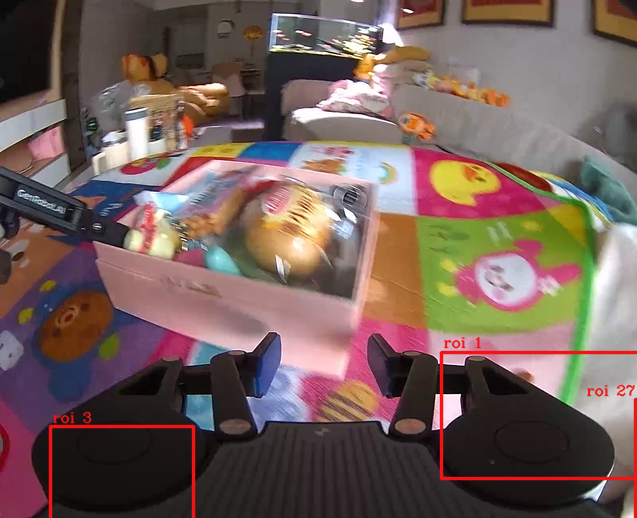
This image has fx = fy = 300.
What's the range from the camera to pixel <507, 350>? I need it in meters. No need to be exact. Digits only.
0.20
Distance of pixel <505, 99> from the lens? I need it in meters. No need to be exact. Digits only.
1.01
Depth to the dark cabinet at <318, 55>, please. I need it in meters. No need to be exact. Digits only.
1.88
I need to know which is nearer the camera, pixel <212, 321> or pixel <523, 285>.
pixel <212, 321>
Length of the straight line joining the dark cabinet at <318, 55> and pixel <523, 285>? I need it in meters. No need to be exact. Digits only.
2.35
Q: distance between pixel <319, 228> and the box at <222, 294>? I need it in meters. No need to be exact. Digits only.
0.07
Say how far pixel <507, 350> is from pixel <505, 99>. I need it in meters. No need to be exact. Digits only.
1.36
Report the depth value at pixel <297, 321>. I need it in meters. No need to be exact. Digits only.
0.16
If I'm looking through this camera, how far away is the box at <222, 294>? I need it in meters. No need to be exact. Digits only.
0.17
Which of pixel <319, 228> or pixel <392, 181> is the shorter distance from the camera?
pixel <319, 228>
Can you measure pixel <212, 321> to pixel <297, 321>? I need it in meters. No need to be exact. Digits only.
0.06
